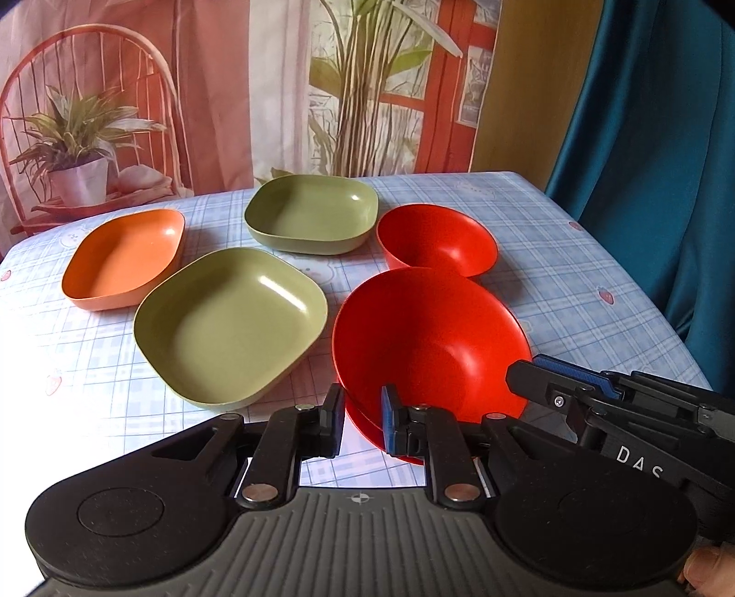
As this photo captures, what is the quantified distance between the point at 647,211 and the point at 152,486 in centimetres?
60.6

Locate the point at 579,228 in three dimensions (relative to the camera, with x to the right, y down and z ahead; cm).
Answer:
(35.8, -13.4, 47.2)

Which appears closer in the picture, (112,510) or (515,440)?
(112,510)

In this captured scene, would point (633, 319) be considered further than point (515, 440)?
Yes

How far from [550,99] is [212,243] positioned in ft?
2.265

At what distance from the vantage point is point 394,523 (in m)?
0.052

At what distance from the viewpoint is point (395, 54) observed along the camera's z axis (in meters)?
0.431

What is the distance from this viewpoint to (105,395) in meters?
0.225

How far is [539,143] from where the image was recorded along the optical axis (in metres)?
0.616

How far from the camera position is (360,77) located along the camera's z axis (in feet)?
1.495

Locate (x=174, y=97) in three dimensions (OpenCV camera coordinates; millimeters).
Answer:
(-292, -331, 402)

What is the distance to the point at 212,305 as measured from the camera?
299 millimetres

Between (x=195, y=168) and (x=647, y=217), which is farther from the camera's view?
(x=195, y=168)

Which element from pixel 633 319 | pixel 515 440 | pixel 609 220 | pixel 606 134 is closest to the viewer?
pixel 515 440

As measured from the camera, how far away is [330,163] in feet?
1.873

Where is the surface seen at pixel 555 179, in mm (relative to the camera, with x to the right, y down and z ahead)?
(449, -301, 662)

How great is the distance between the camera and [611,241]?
1.483ft

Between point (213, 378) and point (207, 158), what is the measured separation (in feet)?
1.421

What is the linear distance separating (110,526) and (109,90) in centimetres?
60.7

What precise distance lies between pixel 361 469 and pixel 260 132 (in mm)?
520

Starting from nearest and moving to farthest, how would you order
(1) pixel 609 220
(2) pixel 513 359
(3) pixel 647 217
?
(2) pixel 513 359, (3) pixel 647 217, (1) pixel 609 220

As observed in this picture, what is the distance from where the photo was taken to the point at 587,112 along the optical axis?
51.9 centimetres

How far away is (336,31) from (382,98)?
0.465 ft
